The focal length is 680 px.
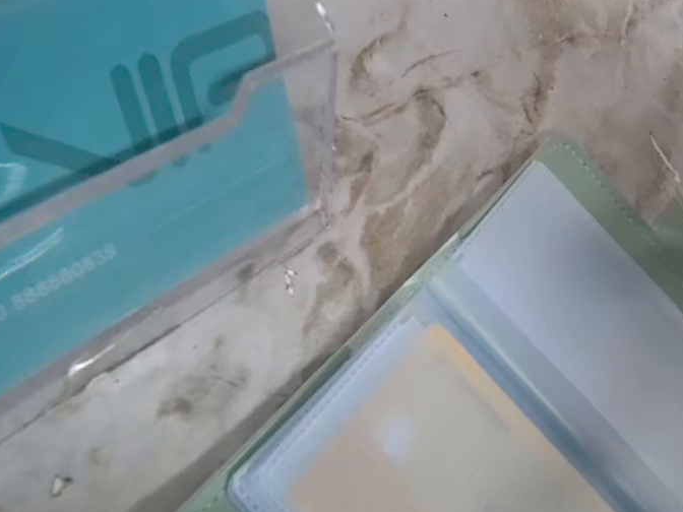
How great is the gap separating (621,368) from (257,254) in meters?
0.099

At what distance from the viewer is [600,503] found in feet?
0.510

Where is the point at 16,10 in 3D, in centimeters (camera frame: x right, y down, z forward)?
(-4.9, -3.4, 11.4)

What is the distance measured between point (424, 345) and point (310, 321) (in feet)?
0.091

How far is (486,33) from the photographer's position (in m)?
0.225

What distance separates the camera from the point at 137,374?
0.482 ft

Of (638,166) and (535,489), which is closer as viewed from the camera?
(535,489)

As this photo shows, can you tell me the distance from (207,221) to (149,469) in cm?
4.9

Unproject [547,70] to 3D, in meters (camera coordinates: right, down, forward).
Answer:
(0.069, -0.056, 0.228)

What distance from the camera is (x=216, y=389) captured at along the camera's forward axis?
15.0 cm

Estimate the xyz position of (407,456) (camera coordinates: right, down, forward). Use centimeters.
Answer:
(1.5, 4.1, 14.6)

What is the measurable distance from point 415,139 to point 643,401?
0.092 metres

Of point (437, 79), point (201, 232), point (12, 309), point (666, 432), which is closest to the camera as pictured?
point (12, 309)

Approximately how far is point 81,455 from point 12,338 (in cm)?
2.6

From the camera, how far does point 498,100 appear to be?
215 mm

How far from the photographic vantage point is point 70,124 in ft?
0.409

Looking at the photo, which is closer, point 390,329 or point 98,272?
point 98,272

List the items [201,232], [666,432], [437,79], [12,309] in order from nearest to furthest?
1. [12,309]
2. [201,232]
3. [666,432]
4. [437,79]

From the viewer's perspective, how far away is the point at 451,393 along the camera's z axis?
0.506 feet

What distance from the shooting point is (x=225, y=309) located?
0.159 meters

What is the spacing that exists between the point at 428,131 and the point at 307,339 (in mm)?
72

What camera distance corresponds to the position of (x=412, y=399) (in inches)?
5.94

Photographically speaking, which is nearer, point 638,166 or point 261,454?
point 261,454
